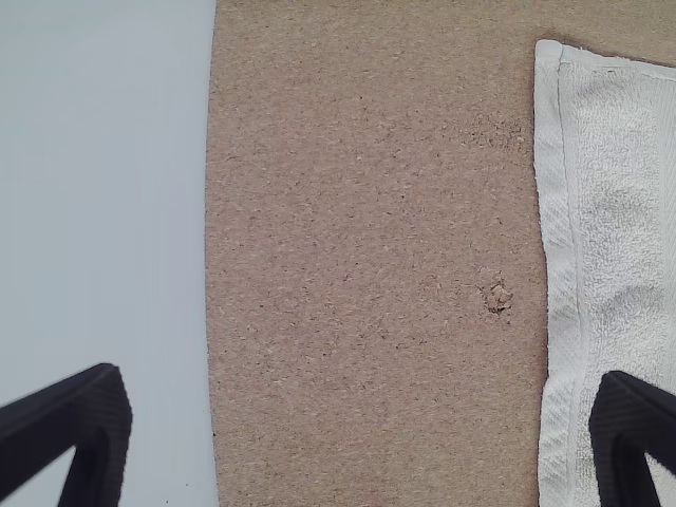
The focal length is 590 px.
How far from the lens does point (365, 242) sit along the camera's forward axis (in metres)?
0.24

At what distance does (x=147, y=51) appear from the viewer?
24.4cm

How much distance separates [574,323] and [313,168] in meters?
0.13

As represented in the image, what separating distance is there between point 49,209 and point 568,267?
0.781 feet

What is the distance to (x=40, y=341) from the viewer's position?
0.764 feet

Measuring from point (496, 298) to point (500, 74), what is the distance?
0.10 metres

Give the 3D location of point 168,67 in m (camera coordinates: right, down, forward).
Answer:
(-0.091, -0.091, 0.243)

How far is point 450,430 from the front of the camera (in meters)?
0.23

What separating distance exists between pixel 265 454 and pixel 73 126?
0.18 meters

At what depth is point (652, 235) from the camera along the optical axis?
23.6cm

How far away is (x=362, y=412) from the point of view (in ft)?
0.76

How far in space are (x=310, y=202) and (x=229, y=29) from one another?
0.09m

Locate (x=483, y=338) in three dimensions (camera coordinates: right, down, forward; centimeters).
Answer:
(4.9, 3.0, 23.4)

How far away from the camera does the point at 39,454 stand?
6.4 cm

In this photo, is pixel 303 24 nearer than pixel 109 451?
No

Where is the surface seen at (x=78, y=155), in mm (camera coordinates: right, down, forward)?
(-134, -51, 239)

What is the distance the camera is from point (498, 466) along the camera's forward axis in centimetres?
23.0

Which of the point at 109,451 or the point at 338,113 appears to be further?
the point at 338,113

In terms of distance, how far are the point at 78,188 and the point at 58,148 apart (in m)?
0.03

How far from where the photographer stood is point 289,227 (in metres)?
0.24

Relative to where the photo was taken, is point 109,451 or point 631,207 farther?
point 631,207
